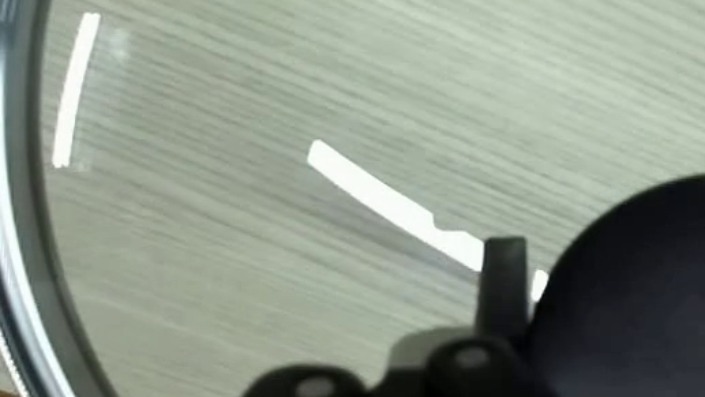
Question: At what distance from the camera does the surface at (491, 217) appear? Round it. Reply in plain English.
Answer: The range from the camera to the surface at (491, 217) is 0.33 m.

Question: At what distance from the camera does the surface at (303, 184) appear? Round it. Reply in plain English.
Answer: The range from the camera to the surface at (303, 184) is 0.33 m.

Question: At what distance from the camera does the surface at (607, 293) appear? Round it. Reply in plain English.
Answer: The range from the camera to the surface at (607, 293) is 0.14 m.

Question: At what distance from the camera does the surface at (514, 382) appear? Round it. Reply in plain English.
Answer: The range from the camera to the surface at (514, 382) is 0.11 m.

